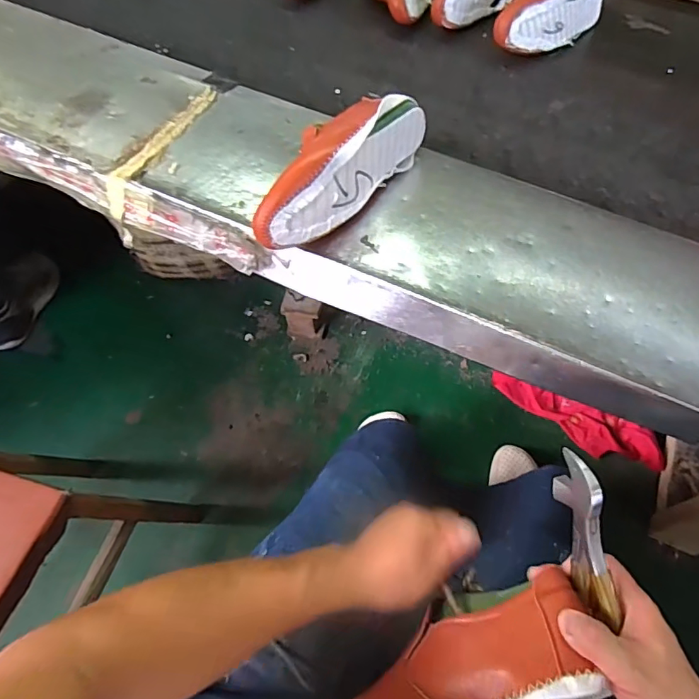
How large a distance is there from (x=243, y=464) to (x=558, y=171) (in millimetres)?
880

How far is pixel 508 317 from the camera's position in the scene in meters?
0.499

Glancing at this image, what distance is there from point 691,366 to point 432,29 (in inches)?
28.65

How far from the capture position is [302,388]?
124.5 centimetres

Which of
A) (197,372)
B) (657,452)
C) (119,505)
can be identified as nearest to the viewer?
(119,505)

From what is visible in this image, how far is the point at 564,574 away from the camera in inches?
15.74

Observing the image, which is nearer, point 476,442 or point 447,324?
point 447,324

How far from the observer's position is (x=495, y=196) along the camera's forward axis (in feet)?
1.927

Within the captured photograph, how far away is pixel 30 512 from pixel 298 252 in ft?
1.376

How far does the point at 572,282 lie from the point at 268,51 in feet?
2.069

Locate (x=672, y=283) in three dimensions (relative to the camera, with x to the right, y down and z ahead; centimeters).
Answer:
(35.6, -7.3, 50.6)

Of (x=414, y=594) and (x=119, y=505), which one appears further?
(x=119, y=505)

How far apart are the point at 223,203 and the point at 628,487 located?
103.6 cm

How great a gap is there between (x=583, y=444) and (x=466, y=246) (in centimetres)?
79.6

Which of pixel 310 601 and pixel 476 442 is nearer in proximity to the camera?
pixel 310 601

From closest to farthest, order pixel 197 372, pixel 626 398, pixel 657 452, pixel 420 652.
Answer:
pixel 420 652
pixel 626 398
pixel 657 452
pixel 197 372

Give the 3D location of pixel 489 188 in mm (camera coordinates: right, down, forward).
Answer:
(177, -202, 595)

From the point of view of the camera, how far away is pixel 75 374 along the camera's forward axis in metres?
1.281

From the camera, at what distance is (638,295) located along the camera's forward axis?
50.4cm

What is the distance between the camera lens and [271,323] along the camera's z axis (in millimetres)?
1341

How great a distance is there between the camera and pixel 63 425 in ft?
3.952

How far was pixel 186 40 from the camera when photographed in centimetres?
83.6

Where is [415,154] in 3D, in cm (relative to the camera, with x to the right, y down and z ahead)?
(8.7, -25.0, 61.4)
